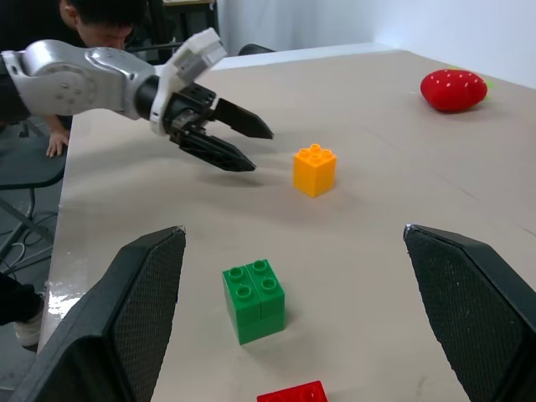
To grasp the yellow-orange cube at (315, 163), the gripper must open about 4.0 cm.
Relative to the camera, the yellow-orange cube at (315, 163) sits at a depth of 31.0 cm.
